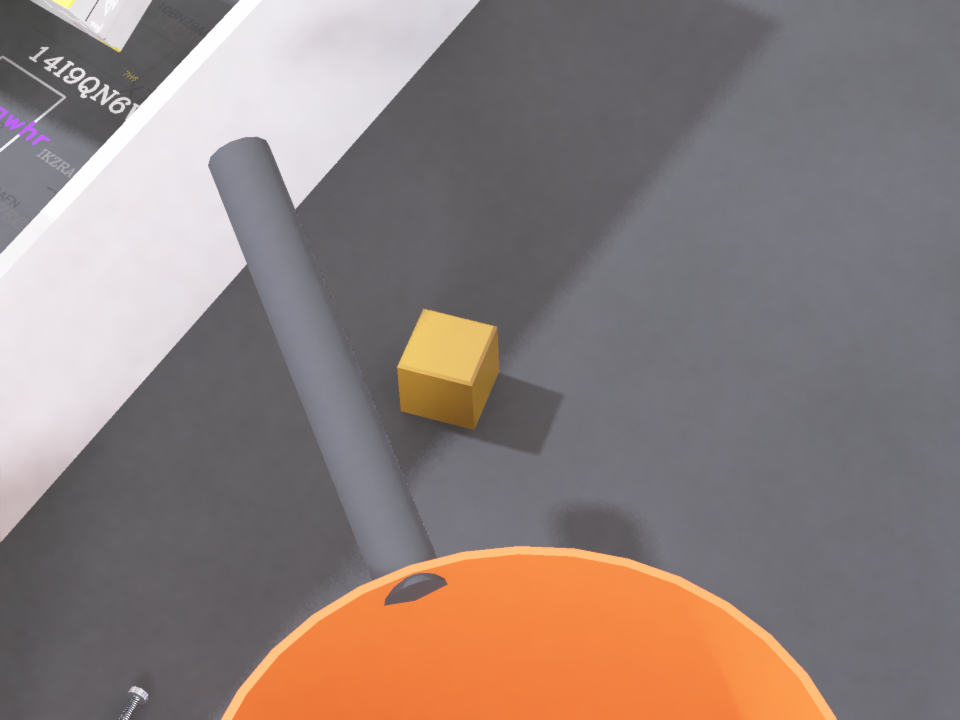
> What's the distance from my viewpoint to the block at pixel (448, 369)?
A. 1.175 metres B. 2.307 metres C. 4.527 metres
A
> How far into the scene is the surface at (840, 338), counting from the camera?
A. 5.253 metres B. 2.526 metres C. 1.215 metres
C
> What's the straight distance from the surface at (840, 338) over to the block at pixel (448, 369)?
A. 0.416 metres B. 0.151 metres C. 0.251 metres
B
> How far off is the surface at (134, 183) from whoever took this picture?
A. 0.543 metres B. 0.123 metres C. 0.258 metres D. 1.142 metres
D
